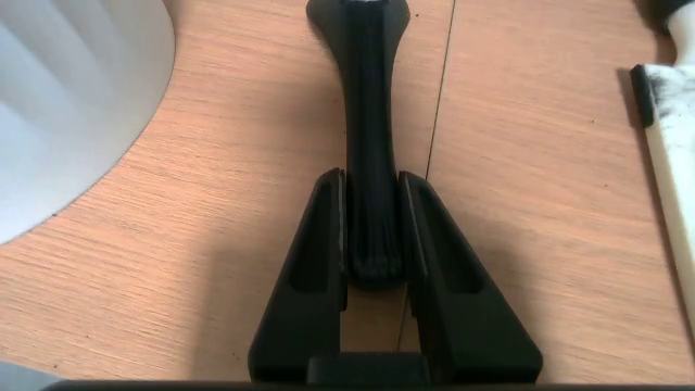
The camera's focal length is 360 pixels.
viewer distance to the spot at pixel <626, 80> ... 14.6cm
viewer distance to the spot at pixel <514, 284> ... 12.2cm
viewer distance to the spot at pixel <494, 91> ... 14.6cm
viewer distance to the white-handled utensil seen at <668, 163> ... 12.2cm
viewer distance to the spot at pixel <628, 242> ... 12.5cm
viewer distance to the spot at pixel <155, 279> ... 12.2cm
